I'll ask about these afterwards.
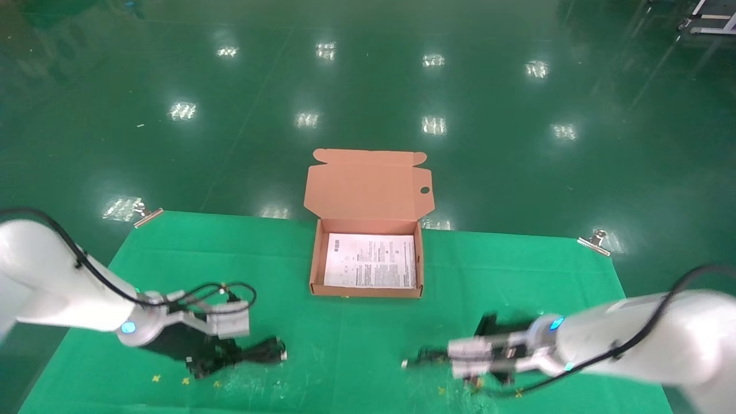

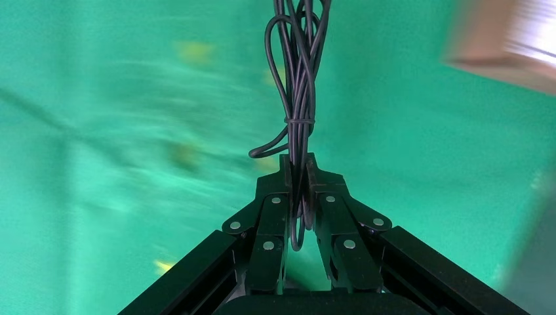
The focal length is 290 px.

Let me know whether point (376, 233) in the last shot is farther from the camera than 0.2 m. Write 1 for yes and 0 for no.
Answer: 0
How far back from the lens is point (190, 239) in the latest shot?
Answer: 0.209 m
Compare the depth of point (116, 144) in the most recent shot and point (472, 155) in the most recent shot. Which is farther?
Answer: point (472, 155) in the most recent shot
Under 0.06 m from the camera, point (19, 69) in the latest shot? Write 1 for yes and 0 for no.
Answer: 0
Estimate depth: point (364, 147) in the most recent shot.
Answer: 0.237 m
